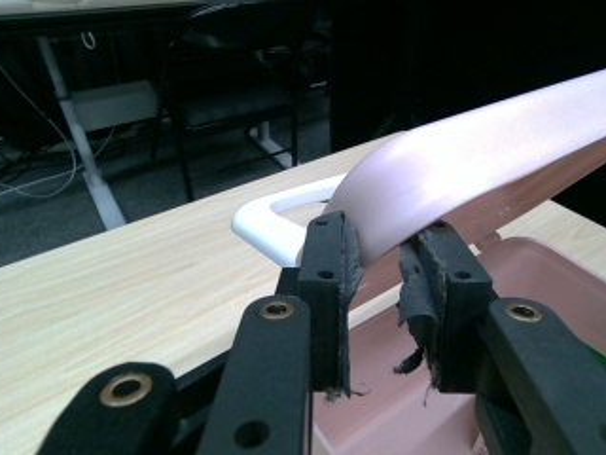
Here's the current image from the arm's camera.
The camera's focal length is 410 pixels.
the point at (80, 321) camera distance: 41 cm.
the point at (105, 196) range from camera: 165 cm.
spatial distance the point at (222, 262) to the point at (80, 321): 14 cm.
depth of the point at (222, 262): 47 cm.
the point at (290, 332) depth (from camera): 6 cm.
